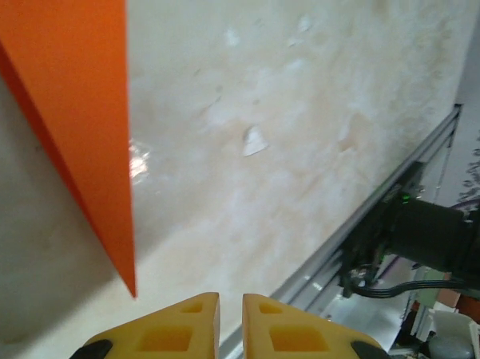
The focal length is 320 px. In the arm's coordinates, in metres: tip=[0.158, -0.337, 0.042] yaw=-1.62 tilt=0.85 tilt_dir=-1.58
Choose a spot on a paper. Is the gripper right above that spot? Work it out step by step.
Paper: at (82, 104)
Spot straight below the gripper: (160, 262)
Offset right in the picture ≈ -0.019 m
Offset up in the picture ≈ 0.058 m
Picture right, in the arm's axes = (cos(yaw), sin(yaw)) = (cos(-1.62), sin(-1.62)) = (-0.049, -0.999)
Picture up, in the arm's axes = (-sin(yaw), cos(yaw)) = (0.999, -0.049)
Move = offset right * picture right + offset up * picture up = -0.019 * (-0.049, -0.999) + 0.058 * (0.999, -0.049) = (0.059, 0.016) m
Target = tip + move = (0.158, -0.337) + (0.059, 0.016) = (0.217, -0.321) m
Length of the move = sqrt(0.059^2 + 0.016^2) = 0.061 m
Lined up (within 0.02 m)? 0.061 >= 0.02, so no
